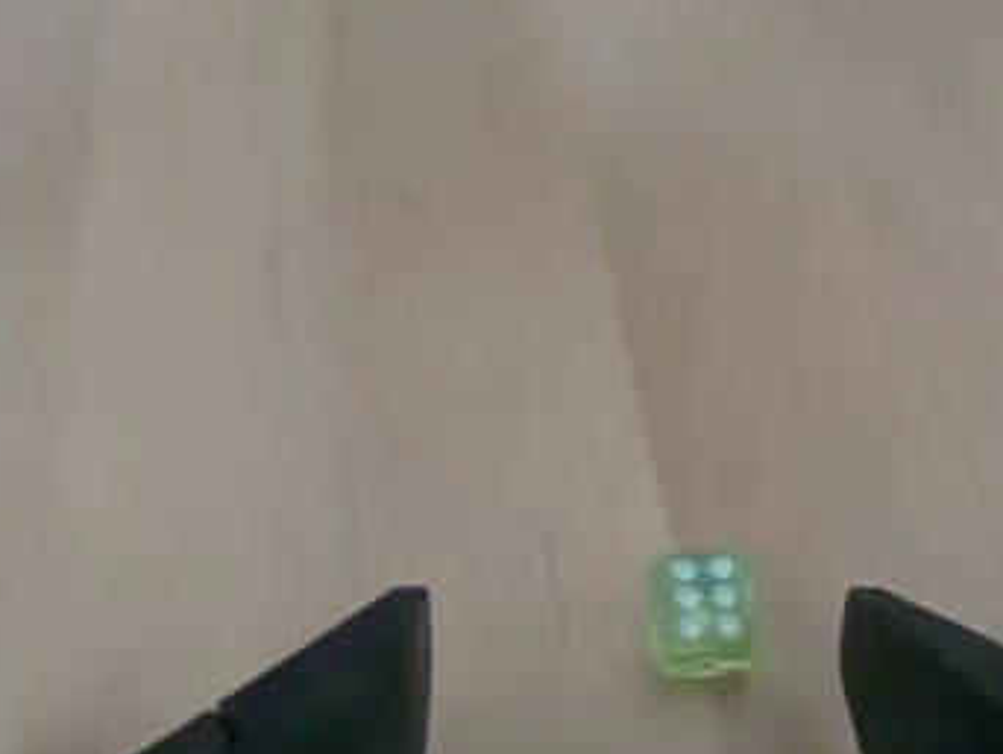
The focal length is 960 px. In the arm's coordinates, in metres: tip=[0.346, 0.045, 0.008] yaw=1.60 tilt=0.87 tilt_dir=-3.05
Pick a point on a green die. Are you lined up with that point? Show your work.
Green die: pixel (702, 617)
Going straight down, the gripper lands at: (645, 685)
Offset right in the image ≈ 0.008 m
Offset up in the image ≈ 0.008 m
Image right, in the arm's axes = (cos(yaw), sin(yaw)) = (cos(1.60), sin(1.60)) = (-0.029, 1.000)
Image up, in the arm's axes = (-sin(yaw), cos(yaw)) = (-1.000, -0.029)
Move = offset right · image right + offset up · image up = 0.008 · (-0.029, 1.000) + 0.008 · (-1.000, -0.029) = (-0.008, 0.008) m
Target = tip + move = (0.346, 0.045) + (-0.008, 0.008) = (0.338, 0.053) m
Distance to move = √((-0.008)² + 0.008²) = 0.011 m
Lined up (within 0.02 m)? 0.011 < 0.02, so yes
